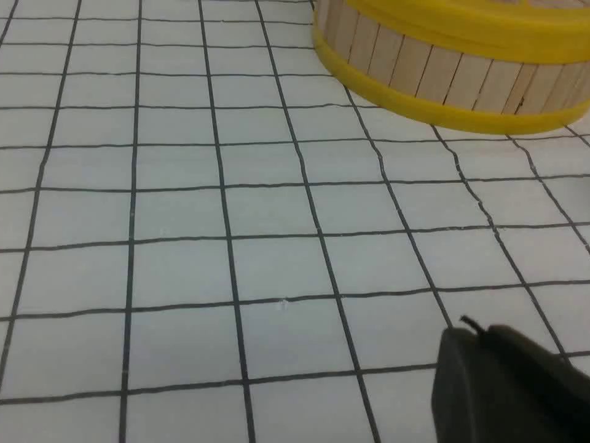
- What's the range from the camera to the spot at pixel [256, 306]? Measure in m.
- ~0.248 m
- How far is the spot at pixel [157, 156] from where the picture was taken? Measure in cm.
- ~31.4 cm
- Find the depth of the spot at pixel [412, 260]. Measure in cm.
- ~28.1 cm
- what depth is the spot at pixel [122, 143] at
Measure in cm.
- ~31.8 cm
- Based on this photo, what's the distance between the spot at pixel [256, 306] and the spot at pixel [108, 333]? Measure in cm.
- ~6.5 cm
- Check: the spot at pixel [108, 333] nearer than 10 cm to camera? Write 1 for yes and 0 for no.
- 0
